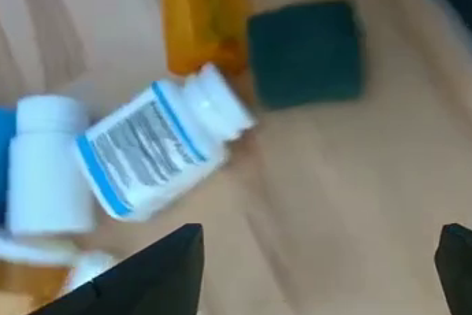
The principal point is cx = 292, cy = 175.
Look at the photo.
where is the white pill bottle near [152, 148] relative to the camera? answer as x, y, z in millimeters, using x forward, y left, z up.
Answer:
214, 66, 12
